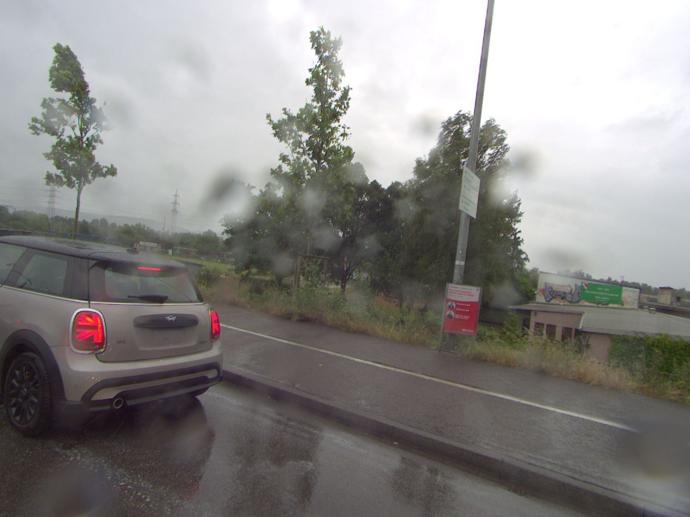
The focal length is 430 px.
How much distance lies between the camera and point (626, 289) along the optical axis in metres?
48.2

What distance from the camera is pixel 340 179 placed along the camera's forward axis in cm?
1065

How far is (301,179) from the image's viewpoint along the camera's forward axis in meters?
10.5

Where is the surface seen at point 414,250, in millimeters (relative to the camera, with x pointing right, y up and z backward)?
(5974, 687, -36871)

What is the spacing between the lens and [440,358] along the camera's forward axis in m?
7.38

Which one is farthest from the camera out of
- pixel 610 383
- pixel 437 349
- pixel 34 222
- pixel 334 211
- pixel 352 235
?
pixel 352 235

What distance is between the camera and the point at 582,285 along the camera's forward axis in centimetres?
5030

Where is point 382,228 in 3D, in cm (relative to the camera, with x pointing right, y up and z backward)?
(349, 270, -4003)

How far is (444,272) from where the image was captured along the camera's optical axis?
32736mm

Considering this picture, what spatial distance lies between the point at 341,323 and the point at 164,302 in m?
5.65

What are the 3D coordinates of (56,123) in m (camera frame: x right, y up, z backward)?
(-11.26, 5.07, -16.40)

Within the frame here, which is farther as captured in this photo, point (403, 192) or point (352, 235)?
point (352, 235)

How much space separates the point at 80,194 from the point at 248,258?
78.9ft

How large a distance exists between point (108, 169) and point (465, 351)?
1550 cm

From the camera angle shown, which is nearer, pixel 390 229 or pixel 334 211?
pixel 334 211

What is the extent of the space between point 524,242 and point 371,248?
2397 centimetres

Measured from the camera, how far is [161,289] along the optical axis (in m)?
3.78

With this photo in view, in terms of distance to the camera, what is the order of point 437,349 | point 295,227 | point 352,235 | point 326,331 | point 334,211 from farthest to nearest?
point 352,235 > point 295,227 > point 334,211 > point 326,331 > point 437,349

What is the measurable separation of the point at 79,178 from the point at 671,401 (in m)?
19.1

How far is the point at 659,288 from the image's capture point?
5650 centimetres

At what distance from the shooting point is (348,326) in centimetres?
899

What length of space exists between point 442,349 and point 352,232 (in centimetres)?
3646

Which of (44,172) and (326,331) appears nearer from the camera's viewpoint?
(326,331)
